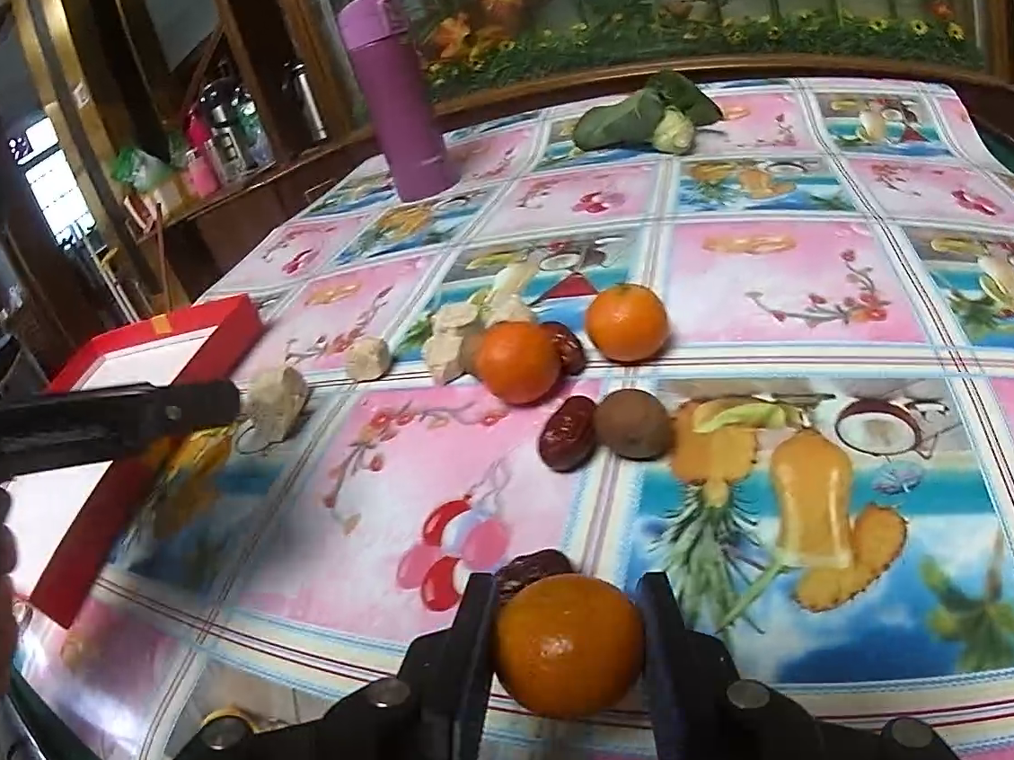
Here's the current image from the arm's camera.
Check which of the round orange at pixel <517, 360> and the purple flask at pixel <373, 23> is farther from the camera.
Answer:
The purple flask
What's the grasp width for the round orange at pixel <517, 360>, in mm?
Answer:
34 millimeters
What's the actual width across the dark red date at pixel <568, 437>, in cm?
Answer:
1.9 centimeters
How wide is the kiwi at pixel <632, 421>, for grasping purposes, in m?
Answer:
0.026 meters
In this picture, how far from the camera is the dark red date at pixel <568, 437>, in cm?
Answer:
19.0 centimeters
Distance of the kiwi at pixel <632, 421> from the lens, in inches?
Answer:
7.2 inches
